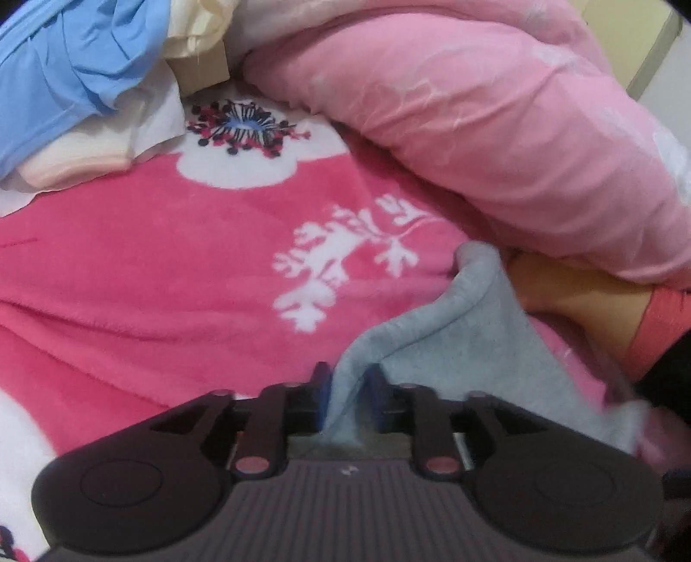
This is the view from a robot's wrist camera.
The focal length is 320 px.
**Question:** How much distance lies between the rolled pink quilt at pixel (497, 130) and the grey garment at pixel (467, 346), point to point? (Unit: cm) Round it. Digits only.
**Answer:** 17

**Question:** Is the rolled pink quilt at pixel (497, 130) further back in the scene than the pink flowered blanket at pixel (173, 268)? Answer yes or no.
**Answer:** yes

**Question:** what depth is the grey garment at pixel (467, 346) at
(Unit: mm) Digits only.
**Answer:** 170

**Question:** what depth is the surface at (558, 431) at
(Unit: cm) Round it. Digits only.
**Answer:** 6

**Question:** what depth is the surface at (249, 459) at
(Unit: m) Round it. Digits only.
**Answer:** 0.06

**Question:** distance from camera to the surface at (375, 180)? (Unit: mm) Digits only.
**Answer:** 273

